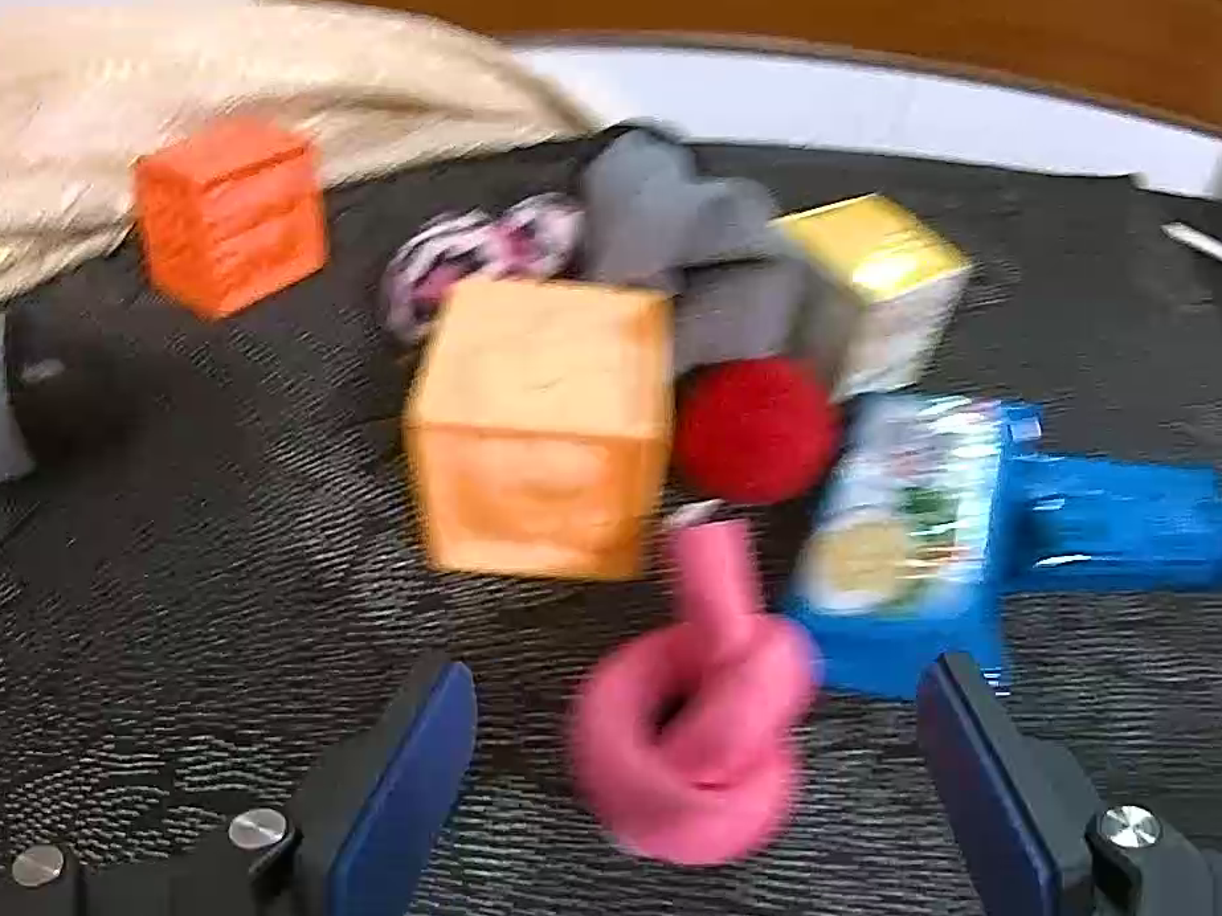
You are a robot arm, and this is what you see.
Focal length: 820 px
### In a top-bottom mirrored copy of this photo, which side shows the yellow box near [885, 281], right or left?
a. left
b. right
b. right

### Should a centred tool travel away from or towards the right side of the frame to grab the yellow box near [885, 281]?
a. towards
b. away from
a. towards

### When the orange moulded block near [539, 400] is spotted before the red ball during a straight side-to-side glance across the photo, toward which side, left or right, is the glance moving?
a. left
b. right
b. right

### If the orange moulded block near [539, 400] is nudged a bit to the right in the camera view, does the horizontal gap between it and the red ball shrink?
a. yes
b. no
a. yes

